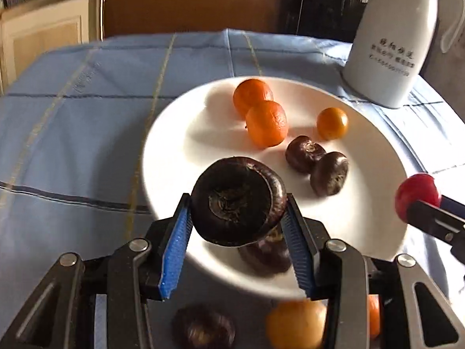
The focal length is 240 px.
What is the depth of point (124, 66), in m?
0.36
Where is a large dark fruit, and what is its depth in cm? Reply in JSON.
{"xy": [239, 198], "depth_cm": 10.7}
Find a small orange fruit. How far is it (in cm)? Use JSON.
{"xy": [267, 125], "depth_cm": 22.7}
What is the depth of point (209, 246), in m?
0.16
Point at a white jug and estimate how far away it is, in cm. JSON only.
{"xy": [394, 34], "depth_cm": 29.7}
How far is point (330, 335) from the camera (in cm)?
4.2
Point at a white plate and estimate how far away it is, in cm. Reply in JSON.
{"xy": [199, 128], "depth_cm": 25.6}
